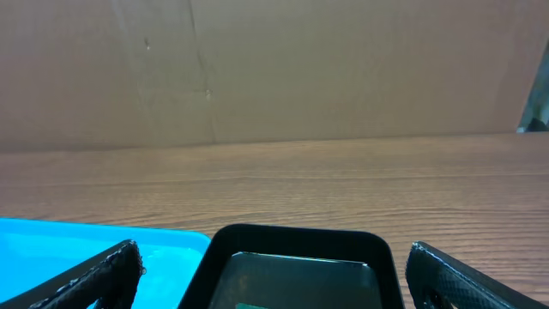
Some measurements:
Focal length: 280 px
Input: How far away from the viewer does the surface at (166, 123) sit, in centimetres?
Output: Somewhere near 63.7 centimetres.
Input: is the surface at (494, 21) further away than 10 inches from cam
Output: yes
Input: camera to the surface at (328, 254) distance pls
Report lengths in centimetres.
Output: 31.0 centimetres, roughly.
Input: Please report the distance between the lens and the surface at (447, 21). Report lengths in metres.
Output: 0.518 metres.
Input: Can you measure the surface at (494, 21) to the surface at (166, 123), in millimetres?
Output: They're about 692 millimetres apart.
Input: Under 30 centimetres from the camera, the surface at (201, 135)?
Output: no
